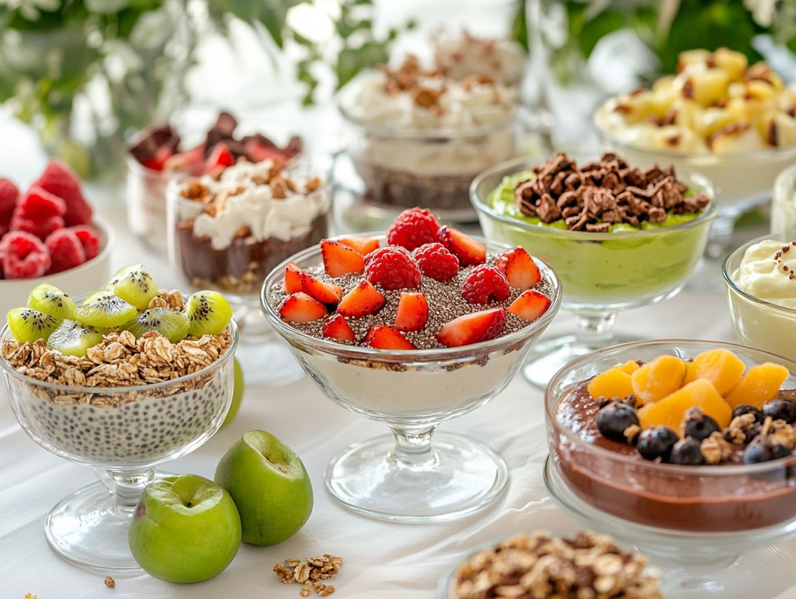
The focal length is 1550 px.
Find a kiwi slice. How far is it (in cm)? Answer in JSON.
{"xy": [160, 324], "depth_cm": 61.8}
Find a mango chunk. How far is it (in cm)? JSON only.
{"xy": [683, 403], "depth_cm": 57.6}
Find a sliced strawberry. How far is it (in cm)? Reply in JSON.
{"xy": [473, 328], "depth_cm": 60.5}
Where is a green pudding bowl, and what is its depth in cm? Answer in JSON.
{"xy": [594, 261], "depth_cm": 72.1}
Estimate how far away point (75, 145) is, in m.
0.972
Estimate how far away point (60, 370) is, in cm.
59.6
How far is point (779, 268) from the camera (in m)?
0.670
